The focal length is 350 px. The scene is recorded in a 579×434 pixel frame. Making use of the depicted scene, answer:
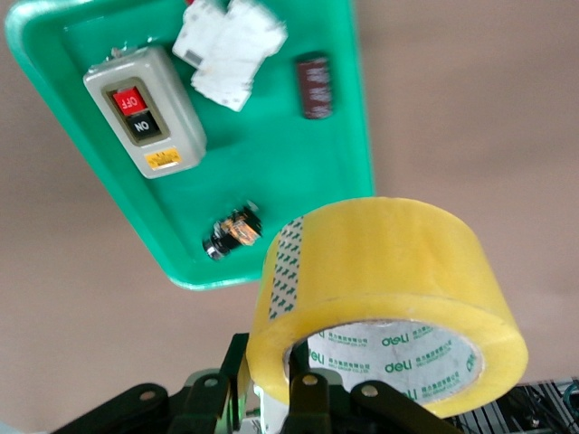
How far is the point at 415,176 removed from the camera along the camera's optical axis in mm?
389

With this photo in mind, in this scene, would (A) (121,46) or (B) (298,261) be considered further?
(A) (121,46)

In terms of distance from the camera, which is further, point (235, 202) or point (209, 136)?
point (235, 202)

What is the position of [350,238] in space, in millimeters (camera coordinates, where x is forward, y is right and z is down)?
(124, 21, 6)

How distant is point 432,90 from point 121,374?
2.276ft

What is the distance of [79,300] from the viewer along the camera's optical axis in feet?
1.675

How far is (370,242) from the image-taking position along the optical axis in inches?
4.74

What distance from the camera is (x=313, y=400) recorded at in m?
0.105

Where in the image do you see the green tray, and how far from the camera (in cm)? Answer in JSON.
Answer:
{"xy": [271, 154], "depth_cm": 36.5}

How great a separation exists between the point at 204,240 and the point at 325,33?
256mm

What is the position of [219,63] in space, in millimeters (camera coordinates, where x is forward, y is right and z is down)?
(274, -57, -124)

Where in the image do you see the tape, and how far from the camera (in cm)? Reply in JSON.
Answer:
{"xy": [389, 271], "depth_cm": 11.1}

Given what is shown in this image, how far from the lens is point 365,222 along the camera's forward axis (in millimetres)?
128

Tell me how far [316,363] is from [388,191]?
269 mm

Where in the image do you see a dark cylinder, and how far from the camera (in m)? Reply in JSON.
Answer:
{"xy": [313, 86], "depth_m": 0.295}

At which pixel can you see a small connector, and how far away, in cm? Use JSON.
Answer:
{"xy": [233, 232], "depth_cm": 39.7}

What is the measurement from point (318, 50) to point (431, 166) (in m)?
0.177

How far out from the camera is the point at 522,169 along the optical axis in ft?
1.270

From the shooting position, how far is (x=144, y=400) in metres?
0.106

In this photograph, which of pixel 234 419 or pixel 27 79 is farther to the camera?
pixel 27 79

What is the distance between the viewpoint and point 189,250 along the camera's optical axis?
451 millimetres
